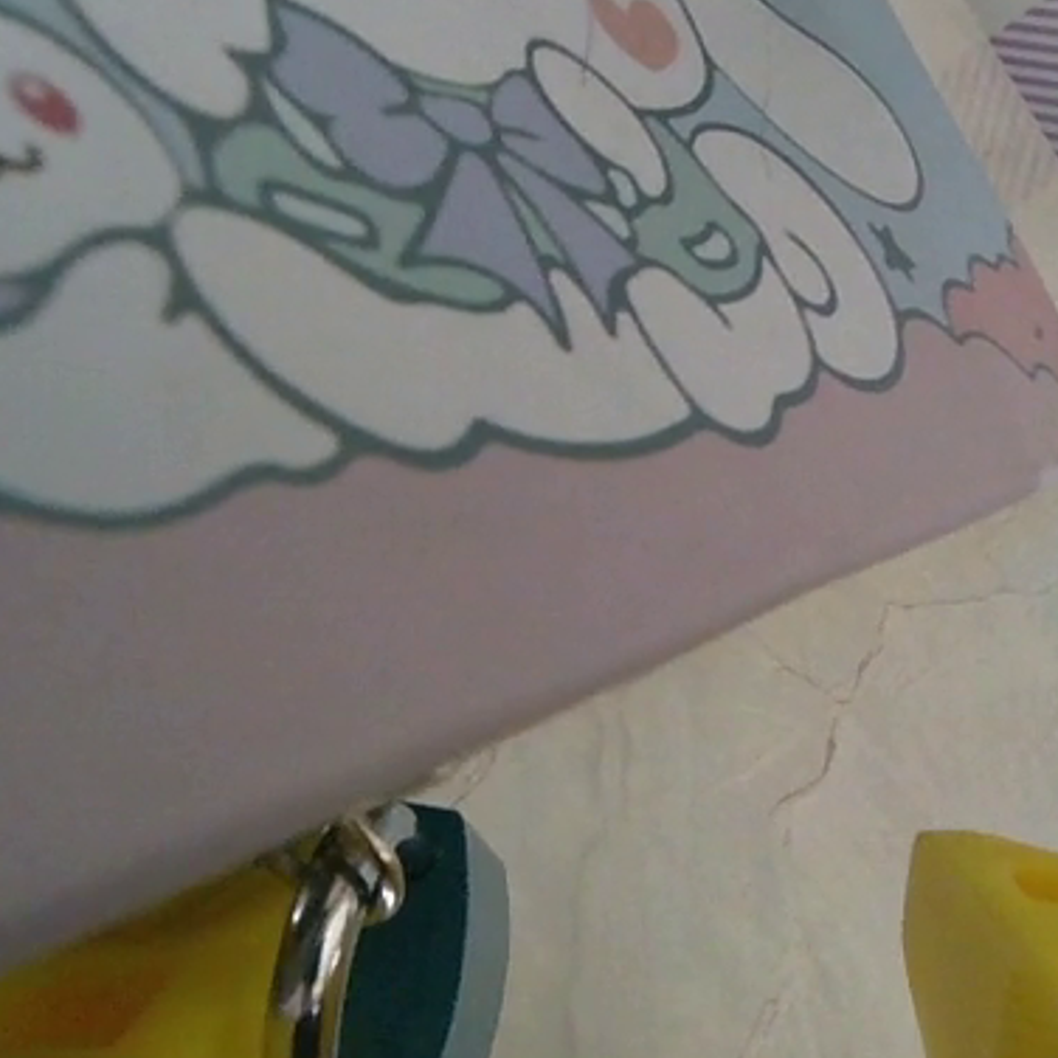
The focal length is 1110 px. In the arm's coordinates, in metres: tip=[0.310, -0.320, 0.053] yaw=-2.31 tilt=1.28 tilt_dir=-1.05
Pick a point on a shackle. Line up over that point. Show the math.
Shackle: at (313, 994)
Going straight down, the gripper lands at: (387, 978)
Error right in the image ≈ -0.022 m
Error up in the image ≈ -0.010 m
Image right, in the arm's axes = (cos(yaw), sin(yaw)) = (cos(-2.31), sin(-2.31)) = (-0.674, -0.739)
Image up, in the arm's axes = (-sin(yaw), cos(yaw)) = (0.739, -0.674)
Move = error right · image right + error up · image up = -0.022 · (-0.674, -0.739) + (-0.010) · (0.739, -0.674) = (0.007, 0.023) m
Target = tip + move = (0.310, -0.320) + (0.007, 0.023) = (0.317, -0.297) m
Length of the move = √(0.007² + 0.023²) = 0.024 m
Lined up before moving (within 0.02 m)? 0.024 ≥ 0.02, so no
